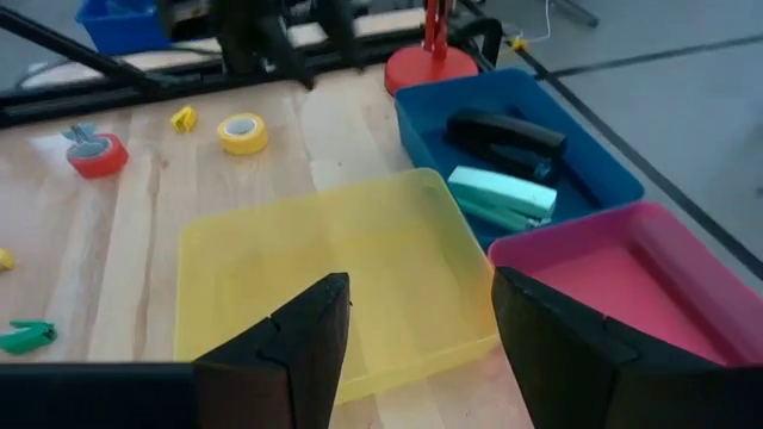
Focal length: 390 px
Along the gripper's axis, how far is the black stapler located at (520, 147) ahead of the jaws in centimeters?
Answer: Approx. 35.3 centimetres.
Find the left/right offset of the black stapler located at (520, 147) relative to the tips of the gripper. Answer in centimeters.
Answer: Right: 14.8 centimetres.
